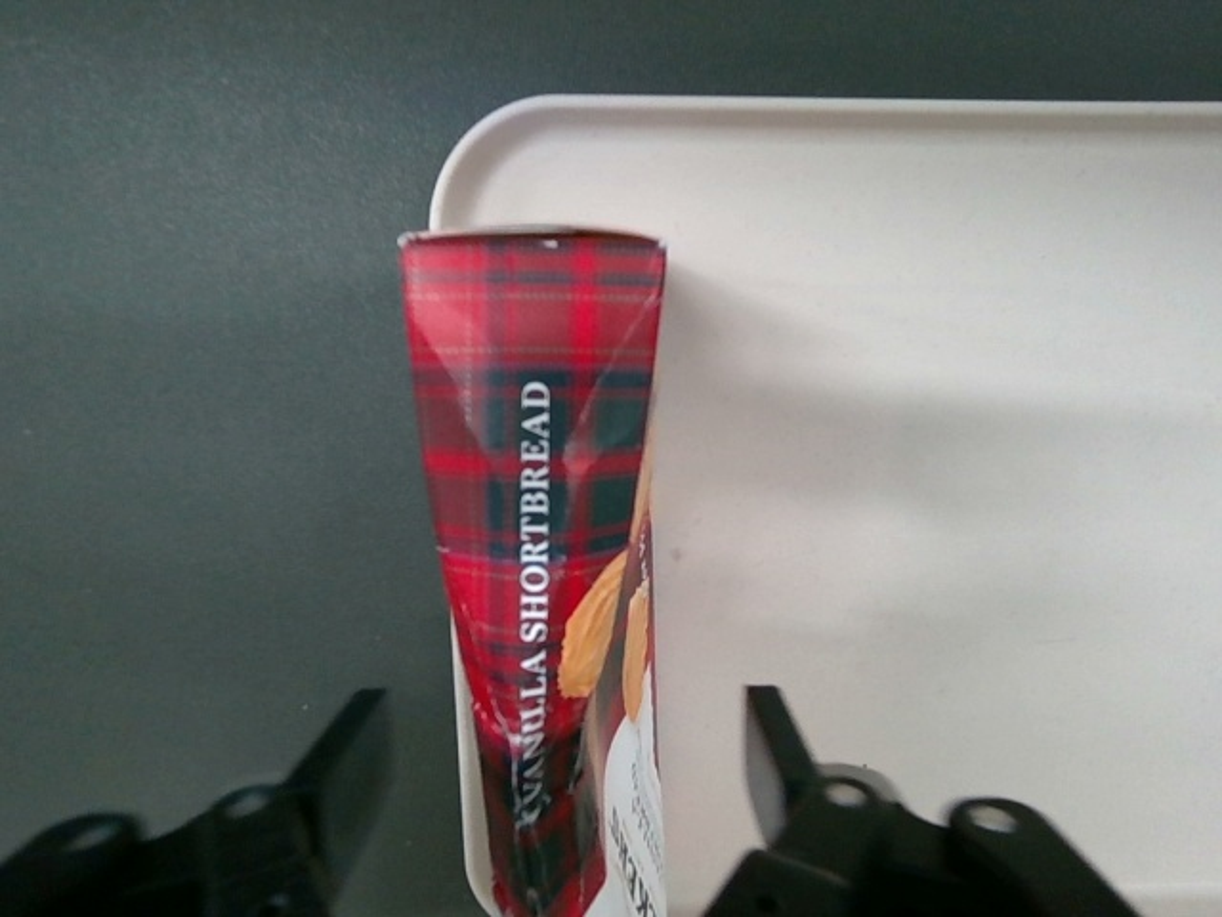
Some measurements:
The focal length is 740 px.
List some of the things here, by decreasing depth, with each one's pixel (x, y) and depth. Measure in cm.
1. white plastic tray: [940, 404], 22.1 cm
2. red plaid shortbread box: [531, 352], 10.5 cm

